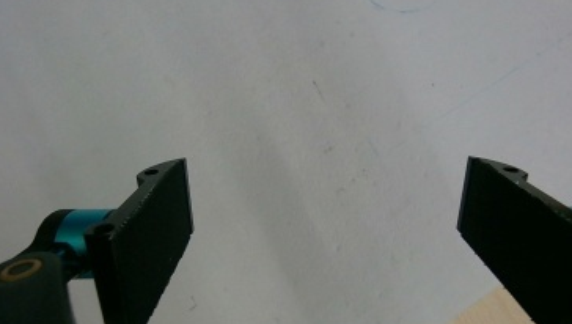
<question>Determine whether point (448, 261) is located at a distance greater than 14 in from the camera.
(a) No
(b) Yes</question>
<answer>a</answer>
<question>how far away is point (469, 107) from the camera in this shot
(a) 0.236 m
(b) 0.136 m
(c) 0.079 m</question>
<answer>a</answer>
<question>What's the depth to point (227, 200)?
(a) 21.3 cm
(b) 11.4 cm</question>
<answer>a</answer>
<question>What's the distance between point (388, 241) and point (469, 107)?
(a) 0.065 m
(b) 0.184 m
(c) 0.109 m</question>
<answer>c</answer>
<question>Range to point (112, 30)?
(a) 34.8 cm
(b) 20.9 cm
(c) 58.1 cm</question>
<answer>b</answer>
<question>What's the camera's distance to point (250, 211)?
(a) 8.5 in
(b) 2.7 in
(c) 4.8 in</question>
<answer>a</answer>
